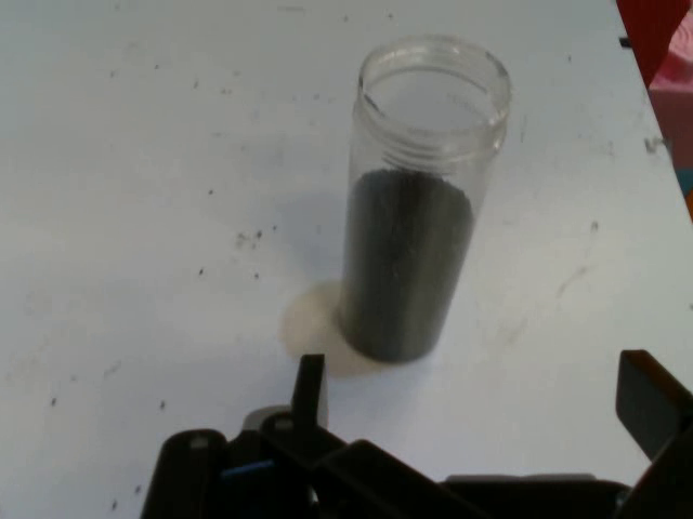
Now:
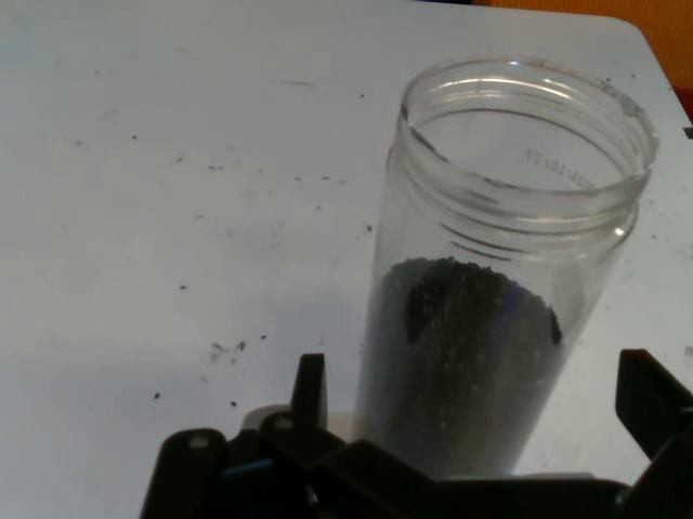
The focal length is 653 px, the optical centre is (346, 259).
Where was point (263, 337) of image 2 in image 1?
[274, 228]
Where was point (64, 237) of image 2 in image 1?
[110, 156]
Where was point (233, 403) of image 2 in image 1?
[256, 275]
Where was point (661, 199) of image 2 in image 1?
[591, 100]
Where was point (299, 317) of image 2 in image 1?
[300, 212]
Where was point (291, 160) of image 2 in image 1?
[285, 81]
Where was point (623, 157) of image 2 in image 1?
[502, 101]
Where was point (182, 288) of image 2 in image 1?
[209, 192]
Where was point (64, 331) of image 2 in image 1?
[124, 230]
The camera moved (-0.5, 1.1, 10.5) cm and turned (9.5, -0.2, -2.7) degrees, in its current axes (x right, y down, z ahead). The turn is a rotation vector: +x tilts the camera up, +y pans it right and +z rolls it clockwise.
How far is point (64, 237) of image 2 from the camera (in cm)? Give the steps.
Same point in image 1: (110, 156)
Lens distortion: small
With the camera's turn undone = (110, 156) rotated by (-9.5, 0.2, 2.7) degrees = (118, 254)
Parallax in x = 118 − 64 = 54 px
Pixels from centre = 118 − 346 = -228 px
Depth = (focal length × move right − pixels from centre × move ahead) / parallax = (653 × (-0.5) − (-228) × 10.5) / 54 = (-326.5 − (-2394)) / 54 = 2067.5 / 54 = 38.3 cm
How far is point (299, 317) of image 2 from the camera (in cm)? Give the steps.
Same point in image 1: (300, 212)
Lens distortion: small
With the camera's turn undone = (300, 212) rotated by (-9.5, 0.2, 2.7) degrees = (302, 318)
Parallax in x = 302 − 299 = 3 px, too small to triangulate
Depth ≈ 34.7 cm
